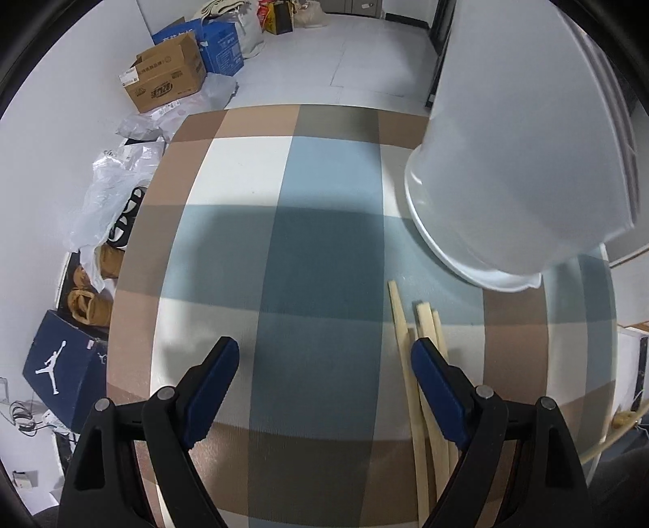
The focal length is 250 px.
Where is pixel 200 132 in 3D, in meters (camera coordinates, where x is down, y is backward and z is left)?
(-0.118, -0.161, 0.101)

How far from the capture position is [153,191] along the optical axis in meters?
0.145

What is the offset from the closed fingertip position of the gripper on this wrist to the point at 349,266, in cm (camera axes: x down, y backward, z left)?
(-4.0, -0.1, -1.3)

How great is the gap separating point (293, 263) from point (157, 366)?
99mm

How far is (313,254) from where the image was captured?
13.3 cm

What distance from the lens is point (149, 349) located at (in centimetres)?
11.5

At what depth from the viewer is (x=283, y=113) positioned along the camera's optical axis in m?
0.166

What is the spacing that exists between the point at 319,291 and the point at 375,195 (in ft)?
0.224

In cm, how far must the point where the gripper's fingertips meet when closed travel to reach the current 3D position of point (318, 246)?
5.1

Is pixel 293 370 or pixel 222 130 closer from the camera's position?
pixel 293 370

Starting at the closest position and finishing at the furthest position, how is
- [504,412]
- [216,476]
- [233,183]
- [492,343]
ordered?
[504,412] → [216,476] → [492,343] → [233,183]

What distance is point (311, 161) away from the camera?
0.151 m

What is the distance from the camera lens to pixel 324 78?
0.796 m

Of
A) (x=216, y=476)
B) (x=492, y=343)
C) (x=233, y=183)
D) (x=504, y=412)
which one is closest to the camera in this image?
(x=504, y=412)

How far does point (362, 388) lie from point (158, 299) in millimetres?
124

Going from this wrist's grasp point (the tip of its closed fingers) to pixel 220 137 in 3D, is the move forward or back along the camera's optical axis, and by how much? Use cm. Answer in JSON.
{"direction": "forward", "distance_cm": 2.8}

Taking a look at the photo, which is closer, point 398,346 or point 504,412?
point 504,412

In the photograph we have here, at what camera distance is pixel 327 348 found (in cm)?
11.9

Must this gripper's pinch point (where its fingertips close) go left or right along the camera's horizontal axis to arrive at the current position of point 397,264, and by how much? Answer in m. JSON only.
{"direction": "right", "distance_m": 0.040}

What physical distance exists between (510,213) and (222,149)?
0.589ft

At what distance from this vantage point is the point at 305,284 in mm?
128

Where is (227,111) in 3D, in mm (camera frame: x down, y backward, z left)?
(-143, -169, 83)

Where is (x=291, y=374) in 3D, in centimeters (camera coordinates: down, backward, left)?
(4.8, -11.5, 1.6)

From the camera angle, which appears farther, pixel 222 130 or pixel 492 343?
pixel 222 130

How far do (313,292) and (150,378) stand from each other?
0.357 ft

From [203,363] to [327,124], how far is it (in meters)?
0.174

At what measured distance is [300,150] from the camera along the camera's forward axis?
154mm
